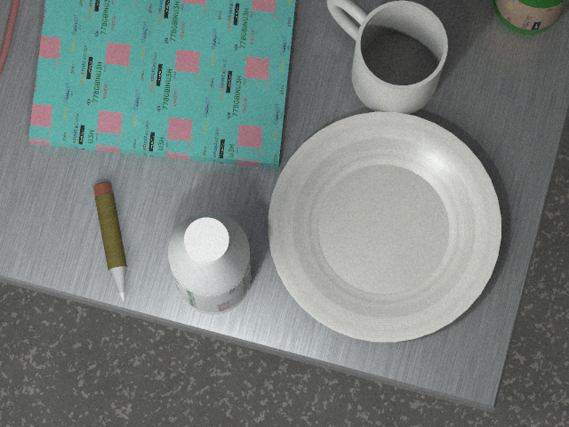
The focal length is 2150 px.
Please tell me the depth of the plate @ 384,227 as seen from the camera. Use m. A rough figure will do. Leave out the unit.
=> 1.6
Estimate depth: the book @ 165,78. Use m. A rough figure will do. Leave out the unit.
=> 1.6
Need depth of the mug @ 394,53 from the camera. Use m. A rough figure will do. Leave out the unit.
=> 1.6
